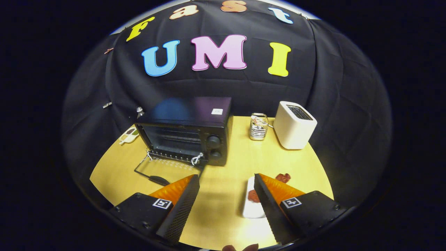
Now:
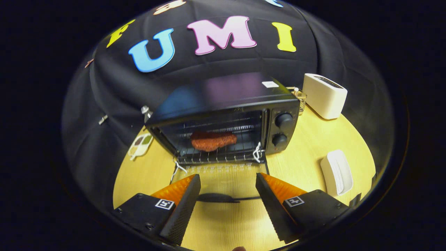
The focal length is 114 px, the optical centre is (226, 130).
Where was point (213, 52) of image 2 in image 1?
[207, 70]
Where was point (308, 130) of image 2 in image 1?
[259, 155]
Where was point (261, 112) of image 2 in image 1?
[198, 131]
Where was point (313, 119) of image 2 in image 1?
[272, 146]
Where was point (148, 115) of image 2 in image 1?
[140, 114]
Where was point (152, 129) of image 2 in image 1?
[138, 125]
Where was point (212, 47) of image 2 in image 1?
[207, 65]
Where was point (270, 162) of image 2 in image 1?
[210, 171]
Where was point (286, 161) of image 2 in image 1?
[221, 172]
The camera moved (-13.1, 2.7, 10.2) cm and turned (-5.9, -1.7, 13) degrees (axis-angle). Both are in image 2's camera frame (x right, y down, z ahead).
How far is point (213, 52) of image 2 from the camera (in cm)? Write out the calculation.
Match in image 1: (207, 70)
Lens distortion: too large to triangulate
Depth: about 48.2 cm
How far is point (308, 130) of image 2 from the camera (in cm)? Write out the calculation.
Match in image 1: (259, 155)
Lens distortion: too large to triangulate
Depth: about 31.8 cm
